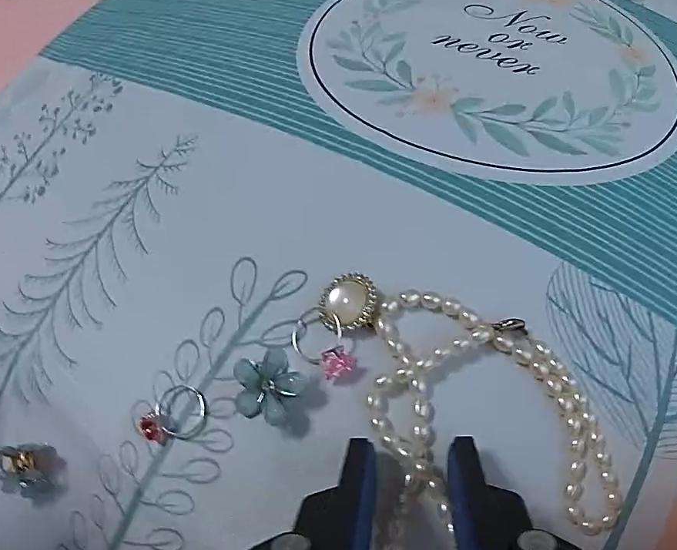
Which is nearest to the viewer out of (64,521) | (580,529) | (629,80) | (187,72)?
(580,529)

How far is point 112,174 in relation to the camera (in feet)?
0.647

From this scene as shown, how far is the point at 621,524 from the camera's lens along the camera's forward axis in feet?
0.333

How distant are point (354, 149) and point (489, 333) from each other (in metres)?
0.089

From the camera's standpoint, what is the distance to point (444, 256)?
0.494ft

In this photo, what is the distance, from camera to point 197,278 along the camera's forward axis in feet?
0.527

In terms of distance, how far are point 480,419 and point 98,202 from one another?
0.177 meters

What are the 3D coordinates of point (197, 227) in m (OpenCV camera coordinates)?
(-0.053, -0.019, 0.172)

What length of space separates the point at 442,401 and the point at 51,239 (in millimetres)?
179

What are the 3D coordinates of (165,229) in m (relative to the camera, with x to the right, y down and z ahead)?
(-0.067, -0.019, 0.174)

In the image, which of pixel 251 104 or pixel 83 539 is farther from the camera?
pixel 251 104

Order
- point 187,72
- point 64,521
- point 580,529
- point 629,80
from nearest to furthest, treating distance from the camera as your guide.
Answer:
point 580,529
point 64,521
point 629,80
point 187,72

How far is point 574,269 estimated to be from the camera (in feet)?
0.466

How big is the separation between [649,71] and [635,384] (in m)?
0.174

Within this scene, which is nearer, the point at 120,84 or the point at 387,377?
the point at 387,377

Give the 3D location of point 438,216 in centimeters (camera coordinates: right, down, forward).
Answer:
(3.4, -2.1, 15.9)

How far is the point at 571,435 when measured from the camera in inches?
4.60

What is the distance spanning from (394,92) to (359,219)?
0.070 meters

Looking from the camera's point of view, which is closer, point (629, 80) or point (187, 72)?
point (629, 80)

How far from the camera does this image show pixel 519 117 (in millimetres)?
178

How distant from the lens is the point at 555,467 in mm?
113

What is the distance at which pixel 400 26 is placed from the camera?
22.1 centimetres

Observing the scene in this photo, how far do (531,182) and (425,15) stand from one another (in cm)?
12.6
